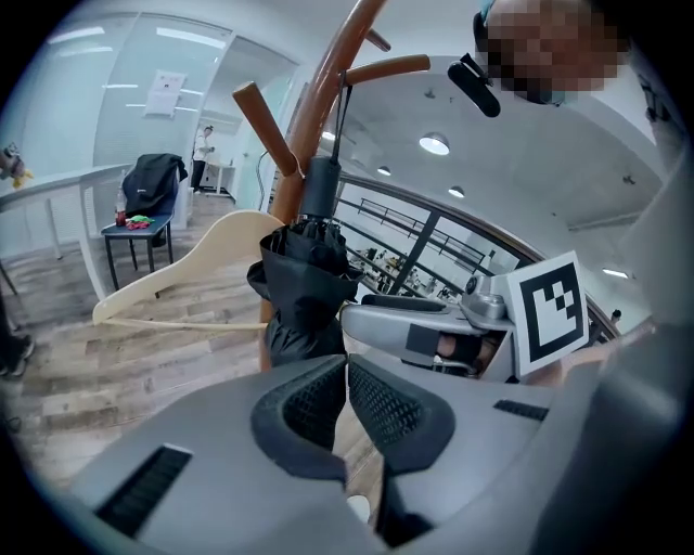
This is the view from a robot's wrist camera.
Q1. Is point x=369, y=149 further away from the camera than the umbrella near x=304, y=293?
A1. Yes.

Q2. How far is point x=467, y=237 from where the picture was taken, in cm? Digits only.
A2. 547.2

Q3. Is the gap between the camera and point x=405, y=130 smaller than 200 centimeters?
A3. No.

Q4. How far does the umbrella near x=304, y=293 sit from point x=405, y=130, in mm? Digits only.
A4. 5834

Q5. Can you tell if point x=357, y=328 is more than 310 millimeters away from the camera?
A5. No.

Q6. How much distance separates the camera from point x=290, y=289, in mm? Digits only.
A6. 131

